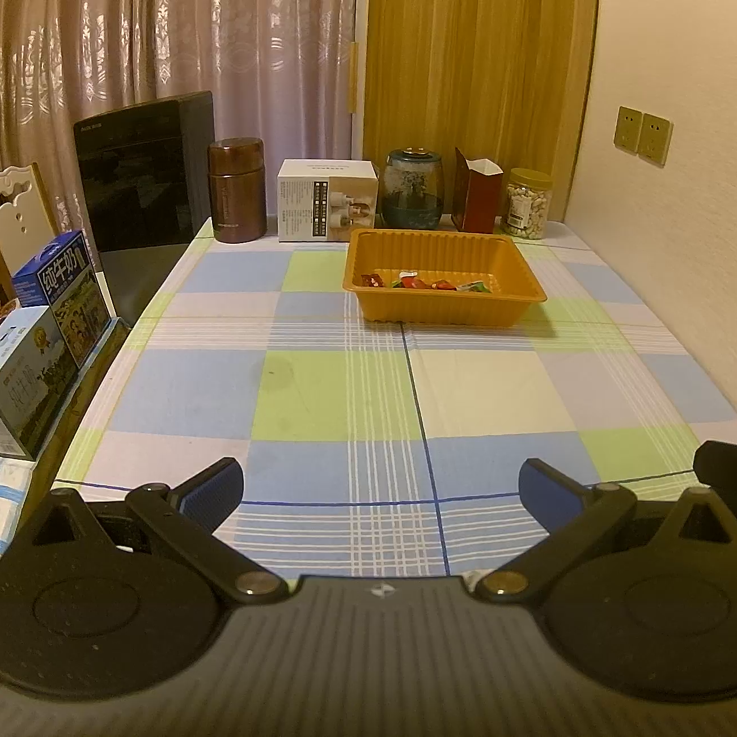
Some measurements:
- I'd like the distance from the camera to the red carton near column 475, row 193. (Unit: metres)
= 0.758
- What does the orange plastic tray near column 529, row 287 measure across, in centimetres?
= 27.2
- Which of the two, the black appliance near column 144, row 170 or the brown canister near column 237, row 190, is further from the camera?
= black appliance
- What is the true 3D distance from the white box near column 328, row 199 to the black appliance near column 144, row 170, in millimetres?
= 510
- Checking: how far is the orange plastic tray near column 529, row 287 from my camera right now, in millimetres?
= 565
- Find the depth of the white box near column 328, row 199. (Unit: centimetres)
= 72.1
